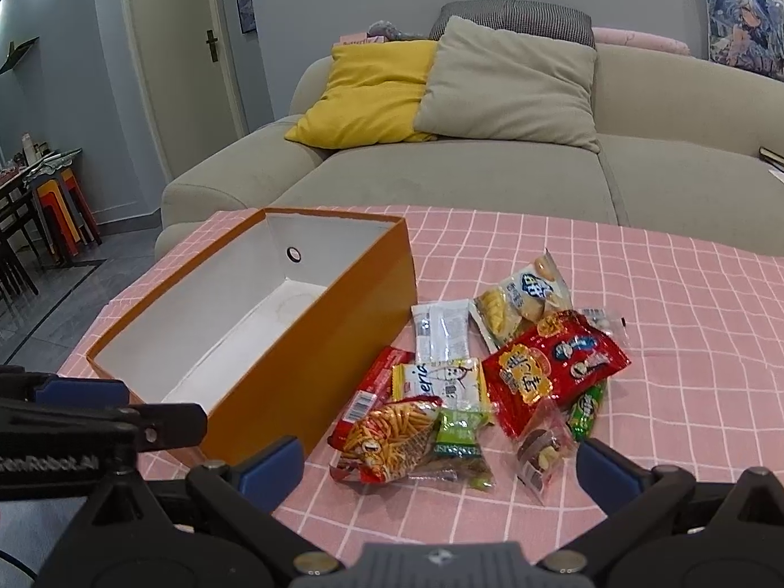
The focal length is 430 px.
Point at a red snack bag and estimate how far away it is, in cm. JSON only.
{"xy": [562, 355], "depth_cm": 35.4}
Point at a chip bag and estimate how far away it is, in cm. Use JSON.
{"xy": [502, 312], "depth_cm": 41.2}
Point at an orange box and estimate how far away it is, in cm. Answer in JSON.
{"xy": [226, 355], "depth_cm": 45.0}
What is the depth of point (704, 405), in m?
0.340
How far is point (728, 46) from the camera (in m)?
0.861
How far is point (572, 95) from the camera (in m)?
0.906
